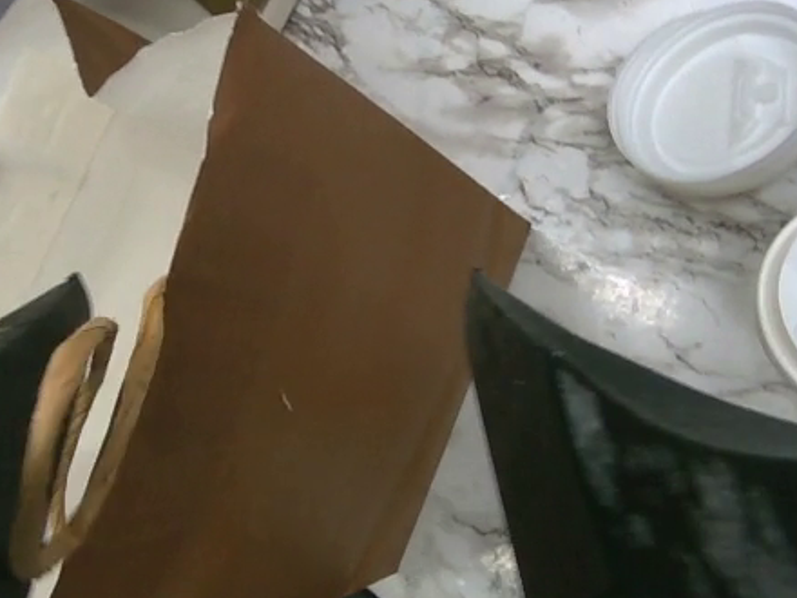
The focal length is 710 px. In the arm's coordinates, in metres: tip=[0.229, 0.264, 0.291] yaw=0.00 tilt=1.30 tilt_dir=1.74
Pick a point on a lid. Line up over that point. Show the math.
Lid: pixel (723, 84)
Where the gripper would land: (563, 409)
Offset right in the picture: about 0.104 m
Offset up in the picture: about 0.141 m
Picture right, in the arm's axes = (cos(yaw), sin(yaw)) = (cos(0.00), sin(0.00)) = (1.000, 0.000)
Picture up, in the arm's axes = (-sin(yaw), cos(yaw)) = (0.000, 1.000)
Move = offset right * picture right + offset up * picture up = 0.104 * (1.000, 0.000) + 0.141 * (0.000, 1.000) = (0.104, 0.141) m
New position = tip + move = (0.229, 0.264) + (0.104, 0.141) = (0.333, 0.405) m
Distance to move = sqrt(0.104^2 + 0.141^2) = 0.175 m
Lined up already (within 0.02 m)? 0.175 >= 0.02, so no
